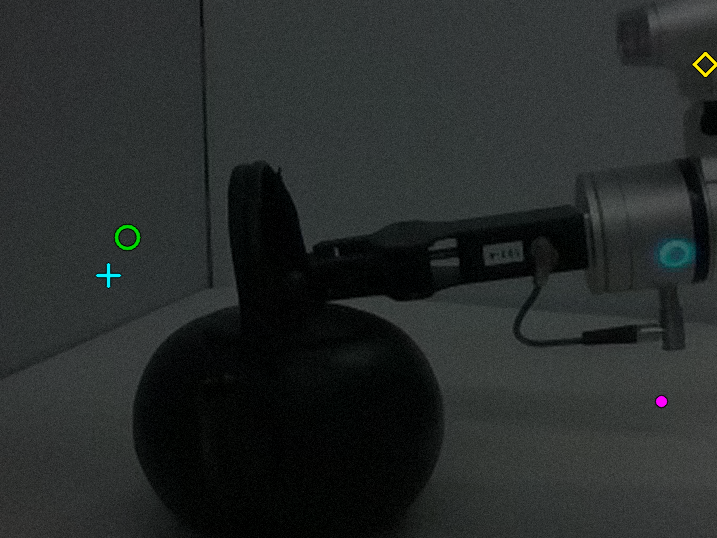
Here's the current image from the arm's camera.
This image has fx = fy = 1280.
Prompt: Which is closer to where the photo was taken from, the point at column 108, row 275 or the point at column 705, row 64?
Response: point at column 705, row 64

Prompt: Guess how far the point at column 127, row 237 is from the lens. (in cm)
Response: 89.8

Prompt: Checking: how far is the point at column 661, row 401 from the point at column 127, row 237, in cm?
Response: 38.4

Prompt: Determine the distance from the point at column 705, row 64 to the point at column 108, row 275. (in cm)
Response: 46.7

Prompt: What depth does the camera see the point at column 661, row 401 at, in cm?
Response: 71.7

